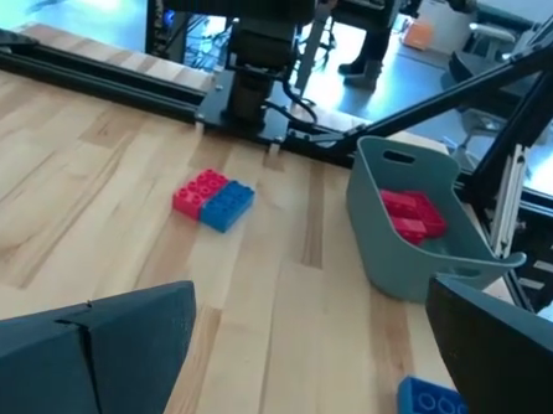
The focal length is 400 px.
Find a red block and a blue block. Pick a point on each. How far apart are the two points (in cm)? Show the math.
Red block: at (208, 184), depth ~ 43.4 cm
Blue block: at (230, 203), depth ~ 41.9 cm
Difference in the image plane ~ 3.3 cm
Depth difference = 43.4 - 41.9 = 1.5 cm
Straight-line distance = sqrt(difference in the image plane**2 + depth difference**2) = sqrt(3.3**2 + 1.5**2) = 3.6 cm
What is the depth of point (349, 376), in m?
0.329
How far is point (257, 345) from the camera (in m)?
0.329
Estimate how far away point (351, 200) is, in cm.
48.4
